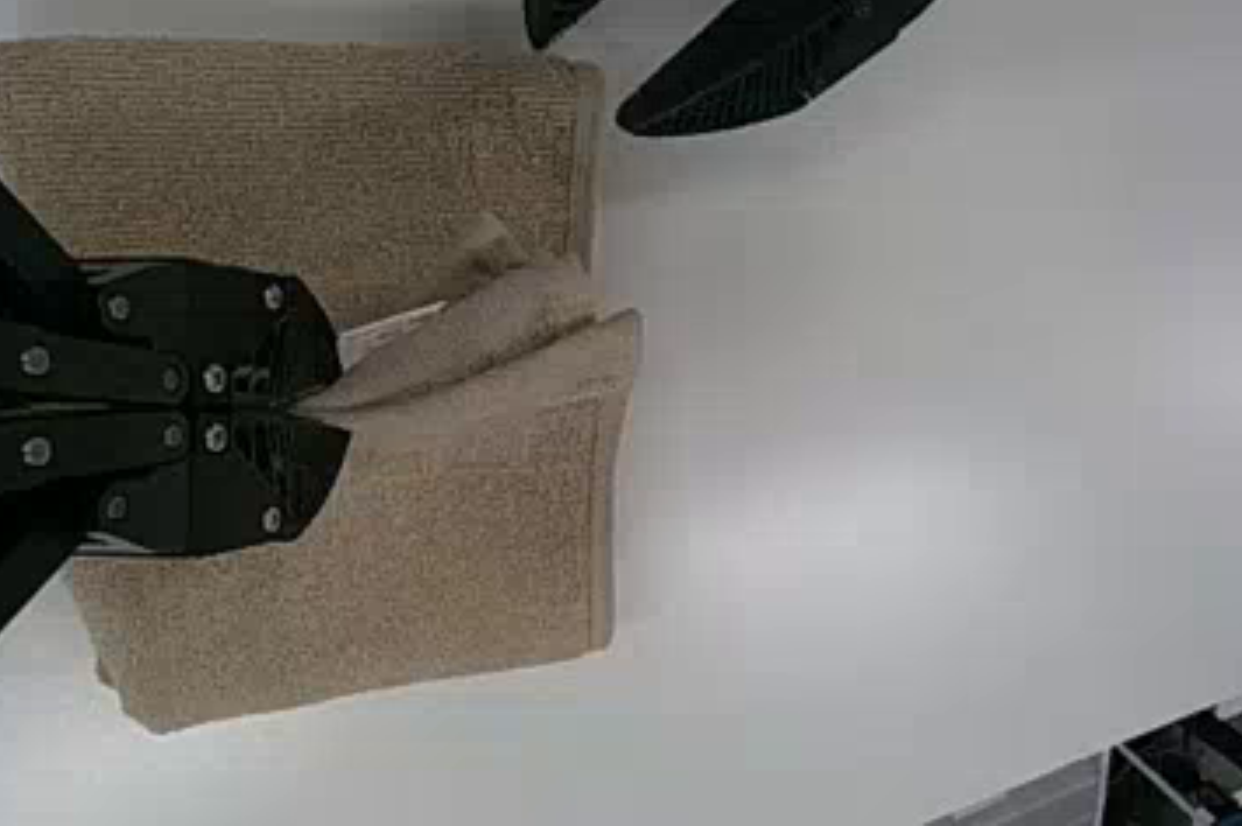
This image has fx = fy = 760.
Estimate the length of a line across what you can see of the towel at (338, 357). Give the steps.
True size ≈ 21.2 cm
Edges: (282, 45), (397, 683)
Apparent size = √((397 − 282)² + (683 − 45)²) = 648 px
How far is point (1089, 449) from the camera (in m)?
0.388
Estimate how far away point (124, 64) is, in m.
0.205
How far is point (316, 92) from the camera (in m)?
0.220
